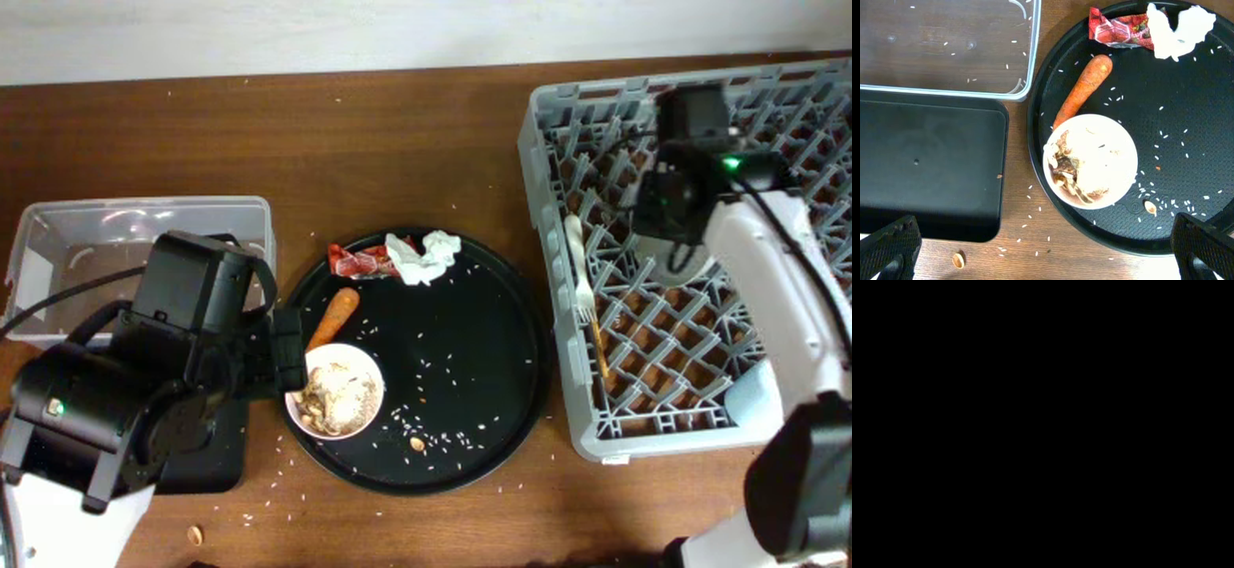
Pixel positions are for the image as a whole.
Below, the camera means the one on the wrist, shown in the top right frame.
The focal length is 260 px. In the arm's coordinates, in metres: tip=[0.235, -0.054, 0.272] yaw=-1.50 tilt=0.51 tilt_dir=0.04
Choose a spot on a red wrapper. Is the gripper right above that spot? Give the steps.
Red wrapper: pixel (1118, 28)
Spot straight below the gripper: (1044, 173)
Gap right in the image ≈ 0.102 m
Gap up in the image ≈ 0.199 m
Image right, in the arm's axes = (cos(yaw), sin(yaw)) = (cos(-1.50), sin(-1.50)) = (0.071, -0.997)
Image up, in the arm's axes = (-sin(yaw), cos(yaw)) = (0.997, 0.071)
Move = gap right × image right + gap up × image up = 0.102 × (0.071, -0.997) + 0.199 × (0.997, 0.071) = (0.206, -0.088) m
Target = tip + move = (0.235, -0.054) + (0.206, -0.088) = (0.441, -0.142) m
Length of the move = √(0.206² + (-0.088)²) = 0.224 m
Lined up (within 0.02 m)? 0.224 ≥ 0.02, so no
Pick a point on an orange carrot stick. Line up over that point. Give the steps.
Orange carrot stick: pixel (1081, 90)
Spot straight below the gripper: (1044, 173)
Gap right in the image ≈ 0.049 m
Gap up in the image ≈ 0.111 m
Image right, in the arm's axes = (cos(yaw), sin(yaw)) = (cos(-1.50), sin(-1.50)) = (0.071, -0.997)
Image up, in the arm's axes = (-sin(yaw), cos(yaw)) = (0.997, 0.071)
Move = gap right × image right + gap up × image up = 0.049 × (0.071, -0.997) + 0.111 × (0.997, 0.071) = (0.114, -0.041) m
Target = tip + move = (0.235, -0.054) + (0.114, -0.041) = (0.349, -0.095) m
Length of the move = √(0.114² + (-0.041)²) = 0.121 m
Lined up before the move (within 0.02 m)? 0.121 ≥ 0.02, so no
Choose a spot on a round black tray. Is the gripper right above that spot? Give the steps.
Round black tray: pixel (1224, 112)
Spot straight below the gripper: (1044, 173)
Gap right in the image ≈ 0.263 m
Gap up in the image ≈ 0.087 m
Image right, in the arm's axes = (cos(yaw), sin(yaw)) = (cos(-1.50), sin(-1.50)) = (0.071, -0.997)
Image up, in the arm's axes = (-sin(yaw), cos(yaw)) = (0.997, 0.071)
Move = gap right × image right + gap up × image up = 0.263 × (0.071, -0.997) + 0.087 × (0.997, 0.071) = (0.105, -0.256) m
Target = tip + move = (0.235, -0.054) + (0.105, -0.256) = (0.340, -0.310) m
Length of the move = √(0.105² + (-0.256)²) = 0.277 m
Lined up (within 0.02 m)? 0.277 ≥ 0.02, so no
